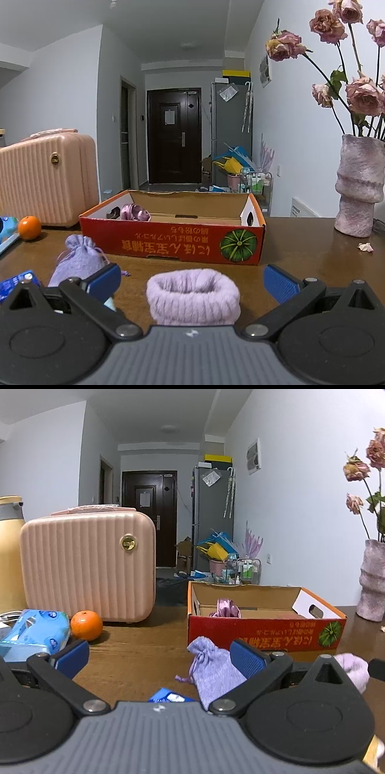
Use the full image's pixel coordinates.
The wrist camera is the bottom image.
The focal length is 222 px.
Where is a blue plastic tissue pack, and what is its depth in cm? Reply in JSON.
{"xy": [35, 633], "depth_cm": 30.2}
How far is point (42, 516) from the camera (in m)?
2.46
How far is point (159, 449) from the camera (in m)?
4.03
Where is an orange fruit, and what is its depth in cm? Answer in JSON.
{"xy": [86, 624], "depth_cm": 38.7}
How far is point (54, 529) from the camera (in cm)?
40.8
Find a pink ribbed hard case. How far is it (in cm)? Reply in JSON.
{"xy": [87, 564], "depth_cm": 42.9}
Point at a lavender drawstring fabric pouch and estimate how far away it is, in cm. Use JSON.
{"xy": [213, 670], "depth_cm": 27.5}
